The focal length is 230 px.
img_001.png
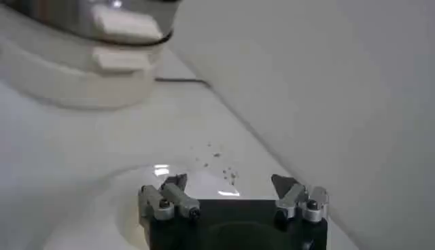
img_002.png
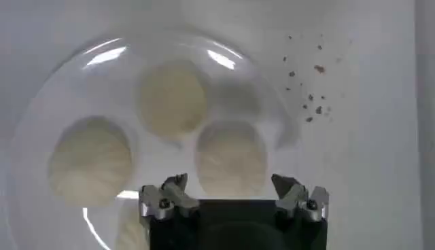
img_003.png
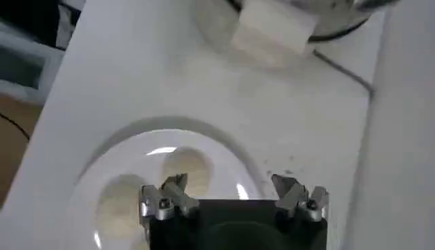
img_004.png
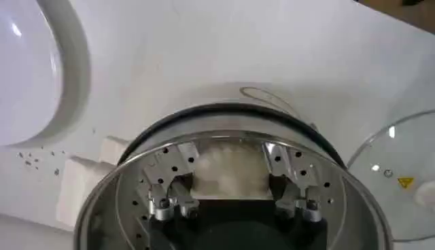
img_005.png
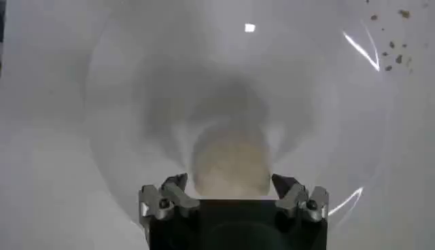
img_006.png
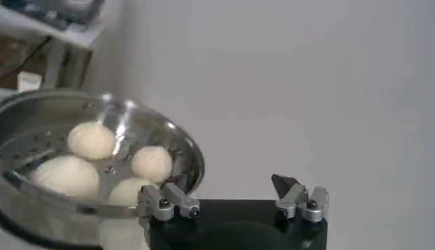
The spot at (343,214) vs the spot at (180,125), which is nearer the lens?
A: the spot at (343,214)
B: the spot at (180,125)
A
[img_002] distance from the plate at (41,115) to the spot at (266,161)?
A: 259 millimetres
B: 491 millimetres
A
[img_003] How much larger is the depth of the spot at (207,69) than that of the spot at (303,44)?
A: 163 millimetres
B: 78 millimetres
A
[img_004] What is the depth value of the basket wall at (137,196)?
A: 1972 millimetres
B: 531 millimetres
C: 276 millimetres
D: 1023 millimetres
C
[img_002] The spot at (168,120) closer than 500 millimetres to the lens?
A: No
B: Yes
B
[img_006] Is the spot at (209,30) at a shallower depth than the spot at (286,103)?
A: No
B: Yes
A
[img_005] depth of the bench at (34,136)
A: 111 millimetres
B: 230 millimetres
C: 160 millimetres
B
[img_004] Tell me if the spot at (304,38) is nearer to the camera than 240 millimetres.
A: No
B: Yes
A
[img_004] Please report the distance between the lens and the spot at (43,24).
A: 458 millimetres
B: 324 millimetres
B
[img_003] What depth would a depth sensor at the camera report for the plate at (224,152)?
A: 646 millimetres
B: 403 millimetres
B
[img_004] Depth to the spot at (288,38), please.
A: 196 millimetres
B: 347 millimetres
B
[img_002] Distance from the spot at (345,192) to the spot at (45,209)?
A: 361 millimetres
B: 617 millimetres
A
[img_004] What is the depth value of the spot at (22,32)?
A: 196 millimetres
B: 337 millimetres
B
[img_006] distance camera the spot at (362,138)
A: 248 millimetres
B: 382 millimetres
B
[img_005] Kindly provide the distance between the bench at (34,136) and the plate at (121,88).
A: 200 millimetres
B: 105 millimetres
B
